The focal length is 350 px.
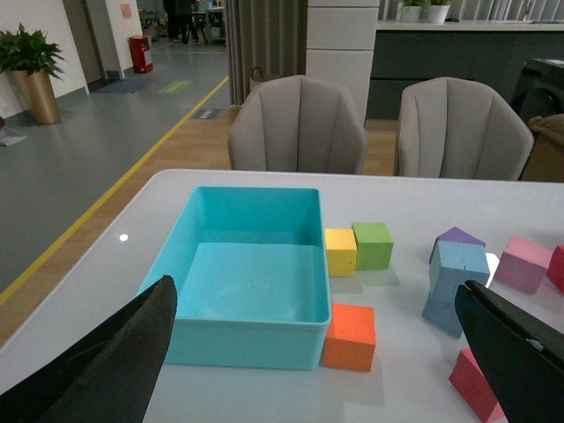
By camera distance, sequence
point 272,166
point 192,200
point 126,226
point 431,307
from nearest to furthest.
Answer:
point 431,307, point 192,200, point 126,226, point 272,166

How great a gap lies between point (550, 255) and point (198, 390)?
21.99 inches

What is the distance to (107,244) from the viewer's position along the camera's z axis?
67.7 cm

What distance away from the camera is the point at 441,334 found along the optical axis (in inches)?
19.54

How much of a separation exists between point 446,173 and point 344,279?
2.274 ft

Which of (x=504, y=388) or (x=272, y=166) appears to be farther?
(x=272, y=166)

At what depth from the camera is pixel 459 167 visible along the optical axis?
3.545ft

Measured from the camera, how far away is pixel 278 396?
418 millimetres

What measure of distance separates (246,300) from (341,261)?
6.54 inches

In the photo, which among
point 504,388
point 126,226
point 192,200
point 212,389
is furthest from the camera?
point 126,226

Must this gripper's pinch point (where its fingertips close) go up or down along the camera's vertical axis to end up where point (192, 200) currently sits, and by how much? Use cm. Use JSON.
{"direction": "up", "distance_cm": 5.0}

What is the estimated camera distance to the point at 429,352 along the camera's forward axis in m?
0.470

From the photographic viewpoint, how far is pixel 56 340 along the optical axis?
48.6cm

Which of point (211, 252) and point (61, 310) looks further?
point (211, 252)

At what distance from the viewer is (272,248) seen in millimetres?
656

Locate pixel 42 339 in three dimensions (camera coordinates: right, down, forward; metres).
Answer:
(-0.335, 0.173, 0.487)

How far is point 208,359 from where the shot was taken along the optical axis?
17.18 inches

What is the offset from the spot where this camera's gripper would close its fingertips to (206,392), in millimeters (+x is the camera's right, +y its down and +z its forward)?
(-99, 191, 320)

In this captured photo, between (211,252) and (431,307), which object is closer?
(431,307)

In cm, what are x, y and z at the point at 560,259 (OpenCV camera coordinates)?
(45.1, 7.0, 56.3)

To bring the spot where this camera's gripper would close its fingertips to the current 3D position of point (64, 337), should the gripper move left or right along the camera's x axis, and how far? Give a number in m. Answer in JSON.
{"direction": "left", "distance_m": 0.314}

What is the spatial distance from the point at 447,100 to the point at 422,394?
901 millimetres

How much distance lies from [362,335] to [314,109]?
28.90 inches

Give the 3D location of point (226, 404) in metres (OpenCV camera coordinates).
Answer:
(-0.065, 0.220, 0.410)

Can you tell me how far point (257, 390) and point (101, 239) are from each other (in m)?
0.454

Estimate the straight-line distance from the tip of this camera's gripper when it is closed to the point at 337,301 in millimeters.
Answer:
468

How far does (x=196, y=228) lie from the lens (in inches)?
25.25
